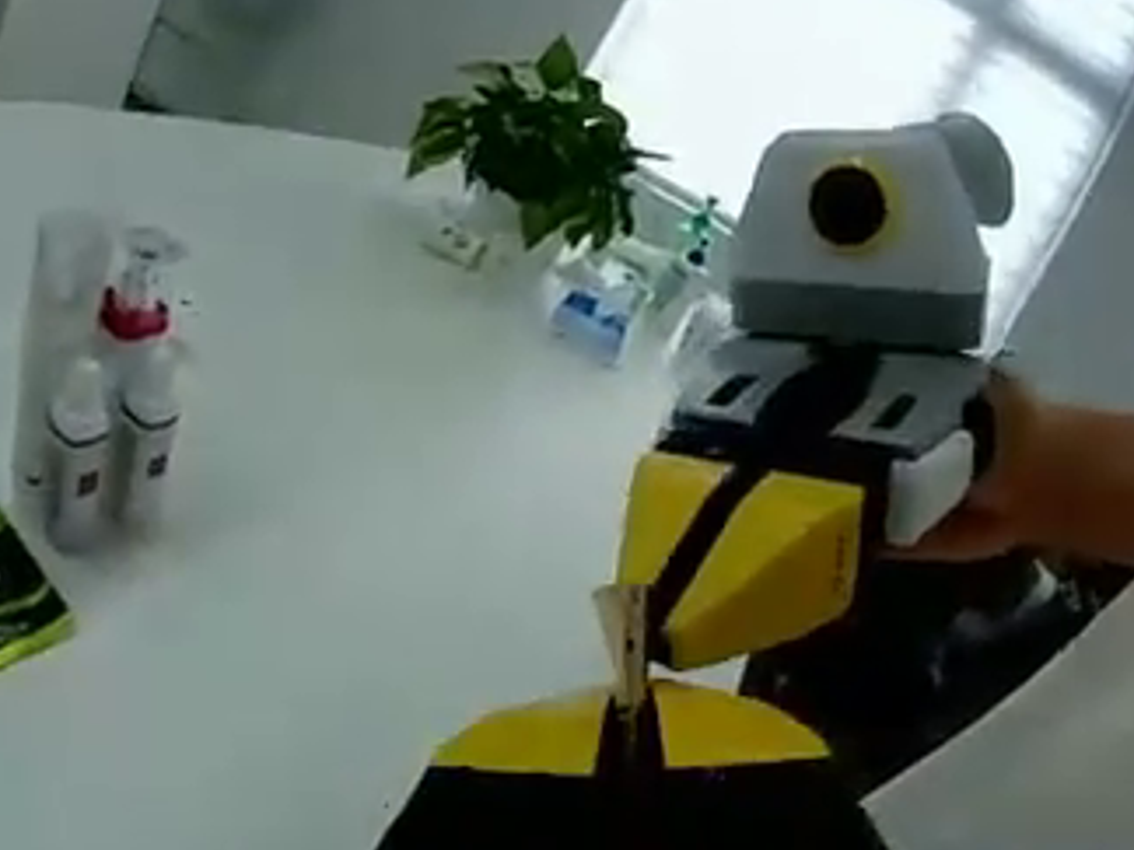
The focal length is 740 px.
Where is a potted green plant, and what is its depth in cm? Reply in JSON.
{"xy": [533, 131], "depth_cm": 102.7}
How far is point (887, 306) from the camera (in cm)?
20.2
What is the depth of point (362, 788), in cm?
29.7
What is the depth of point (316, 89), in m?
2.749
